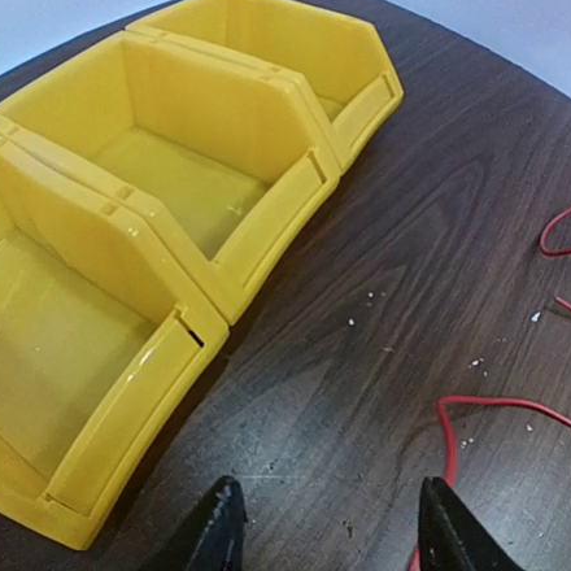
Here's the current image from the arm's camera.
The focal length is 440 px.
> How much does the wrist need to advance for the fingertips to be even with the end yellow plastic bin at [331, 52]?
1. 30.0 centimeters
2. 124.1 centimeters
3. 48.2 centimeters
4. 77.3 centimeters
1.
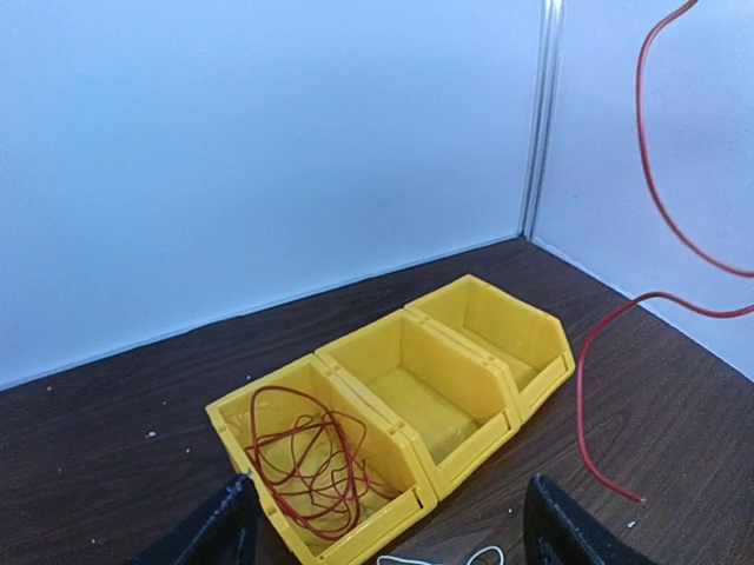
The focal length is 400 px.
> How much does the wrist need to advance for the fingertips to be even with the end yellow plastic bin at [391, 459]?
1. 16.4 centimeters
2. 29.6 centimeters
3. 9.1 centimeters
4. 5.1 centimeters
1.
